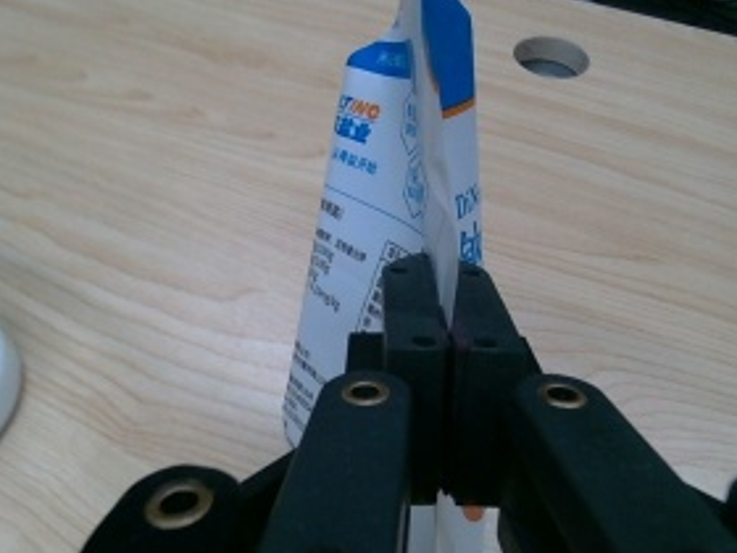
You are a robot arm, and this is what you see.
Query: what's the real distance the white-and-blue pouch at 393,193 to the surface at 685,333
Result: 182 mm
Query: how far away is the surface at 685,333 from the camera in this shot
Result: 243 mm
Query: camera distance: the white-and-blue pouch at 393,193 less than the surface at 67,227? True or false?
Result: True
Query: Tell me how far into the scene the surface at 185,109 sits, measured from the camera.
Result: 336 mm
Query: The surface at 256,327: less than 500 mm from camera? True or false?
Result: True
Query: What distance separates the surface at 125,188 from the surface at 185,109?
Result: 68 mm
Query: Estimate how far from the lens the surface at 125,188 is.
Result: 296 mm
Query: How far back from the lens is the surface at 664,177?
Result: 303 mm
